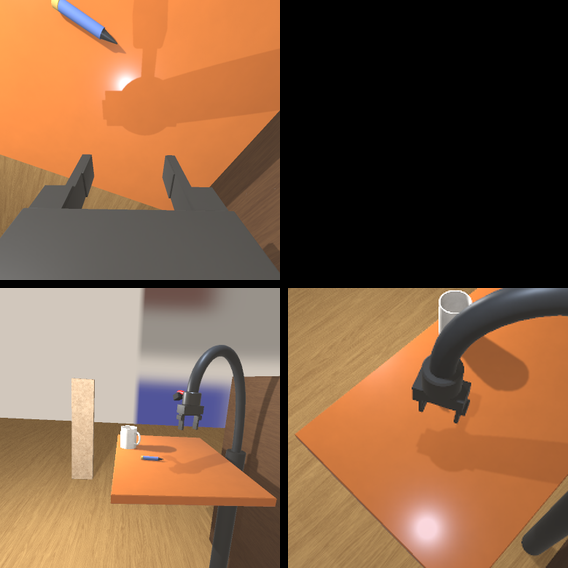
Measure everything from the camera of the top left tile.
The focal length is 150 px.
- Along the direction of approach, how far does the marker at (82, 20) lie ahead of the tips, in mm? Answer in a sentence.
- In the pointing direction, the distance still to close between the jaws and the marker at (82, 20) is 148 mm.
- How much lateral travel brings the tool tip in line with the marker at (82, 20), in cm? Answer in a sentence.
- Lining my fingers up with the marker at (82, 20) takes a sideways move of 6.4 cm to the left.
